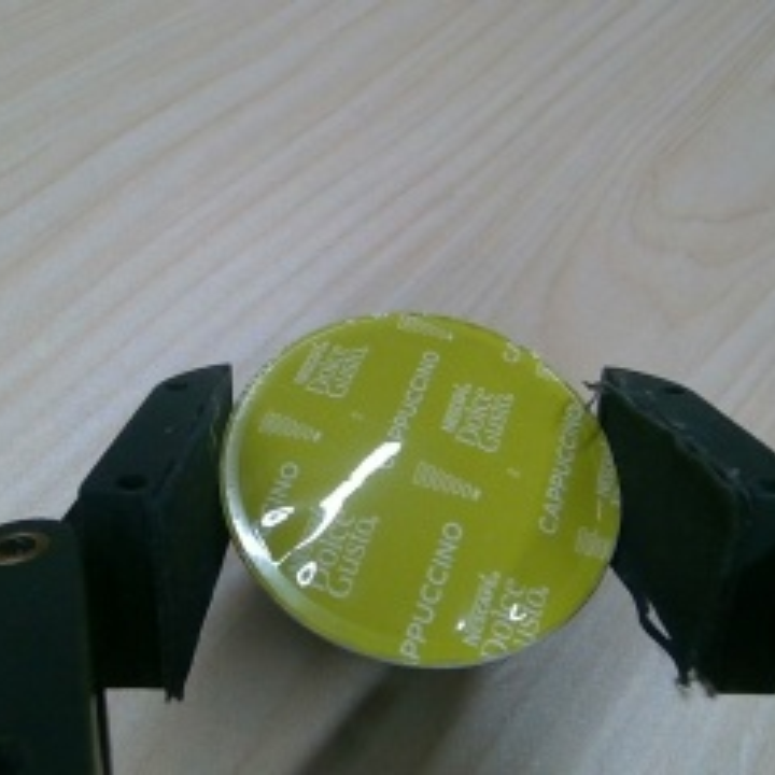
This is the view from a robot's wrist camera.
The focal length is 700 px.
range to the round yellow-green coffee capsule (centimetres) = 8.1
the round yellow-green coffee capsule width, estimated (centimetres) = 4.6
